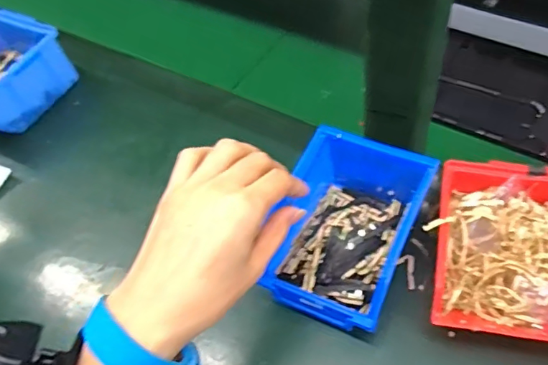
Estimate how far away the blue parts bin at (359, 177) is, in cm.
38.9
